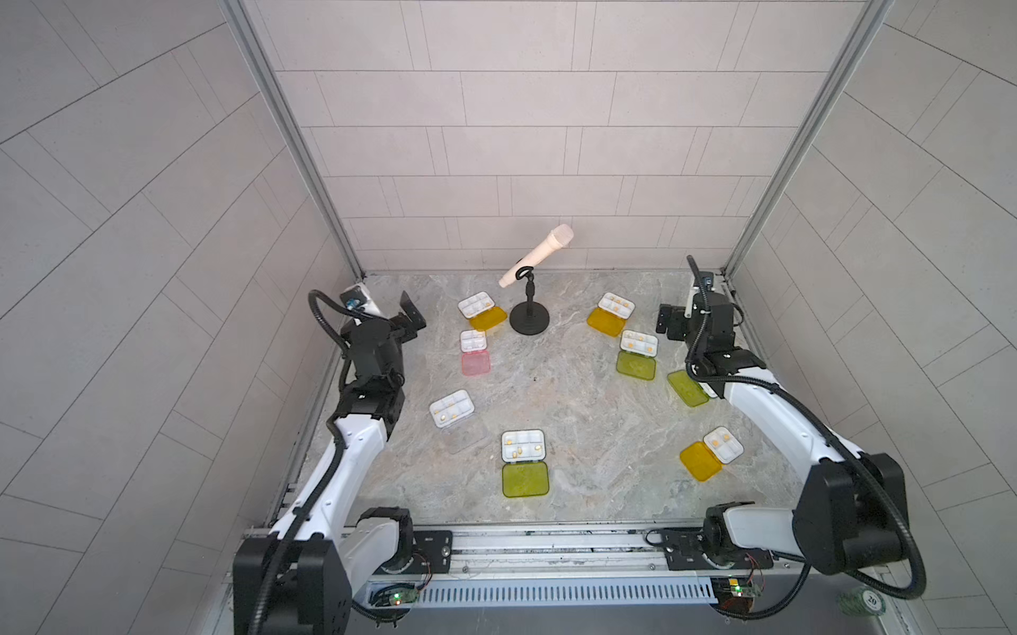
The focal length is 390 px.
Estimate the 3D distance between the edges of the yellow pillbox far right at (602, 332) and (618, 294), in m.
0.130
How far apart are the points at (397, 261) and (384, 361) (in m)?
0.707
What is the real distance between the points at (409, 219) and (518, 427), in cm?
65.1
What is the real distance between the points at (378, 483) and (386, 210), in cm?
69.9
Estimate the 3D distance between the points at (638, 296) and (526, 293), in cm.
36.8
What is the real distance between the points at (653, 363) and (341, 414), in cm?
74.7
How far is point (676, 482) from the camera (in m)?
0.829
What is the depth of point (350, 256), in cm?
119.1
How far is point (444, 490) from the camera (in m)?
0.816
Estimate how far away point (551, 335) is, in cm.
107.9
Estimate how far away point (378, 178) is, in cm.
101.7
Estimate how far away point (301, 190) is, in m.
0.978
